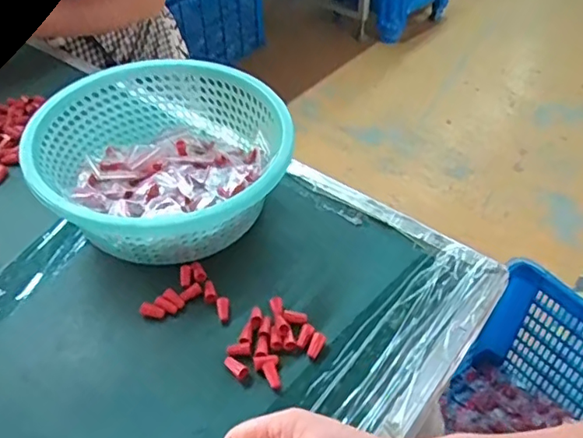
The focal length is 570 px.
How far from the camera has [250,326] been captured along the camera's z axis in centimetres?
54.2

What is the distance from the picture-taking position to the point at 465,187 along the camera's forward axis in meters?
1.804

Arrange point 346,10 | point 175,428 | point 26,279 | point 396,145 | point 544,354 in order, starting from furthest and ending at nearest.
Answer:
point 346,10 > point 396,145 > point 544,354 > point 26,279 > point 175,428

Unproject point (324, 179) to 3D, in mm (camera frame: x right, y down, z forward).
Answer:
(41, -48, 693)

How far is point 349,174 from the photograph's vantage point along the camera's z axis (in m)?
1.893

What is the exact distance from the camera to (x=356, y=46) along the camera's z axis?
99.97 inches

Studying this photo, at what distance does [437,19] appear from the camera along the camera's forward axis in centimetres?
254.6

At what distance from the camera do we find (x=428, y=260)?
23.41 inches

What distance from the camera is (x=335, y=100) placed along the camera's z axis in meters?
1.976

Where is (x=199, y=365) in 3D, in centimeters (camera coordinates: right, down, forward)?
(-8.5, 13.6, 52.9)

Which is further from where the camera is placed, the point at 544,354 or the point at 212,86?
the point at 544,354

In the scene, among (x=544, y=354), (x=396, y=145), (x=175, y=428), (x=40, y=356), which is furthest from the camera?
(x=396, y=145)

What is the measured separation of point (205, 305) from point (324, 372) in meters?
0.139

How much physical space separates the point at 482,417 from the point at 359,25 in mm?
1745

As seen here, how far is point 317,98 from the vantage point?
196.1 cm

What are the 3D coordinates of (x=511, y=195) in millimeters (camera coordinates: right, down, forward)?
(673, -73, 1750)

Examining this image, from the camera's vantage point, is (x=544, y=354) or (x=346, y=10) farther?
(x=346, y=10)

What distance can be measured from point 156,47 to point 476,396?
3.303ft

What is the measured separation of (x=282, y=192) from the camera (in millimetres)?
676

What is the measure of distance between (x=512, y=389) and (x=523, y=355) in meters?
0.086

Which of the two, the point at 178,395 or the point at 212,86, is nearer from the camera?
the point at 178,395

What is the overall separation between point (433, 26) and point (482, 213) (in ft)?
4.151

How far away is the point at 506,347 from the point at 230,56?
1.513m
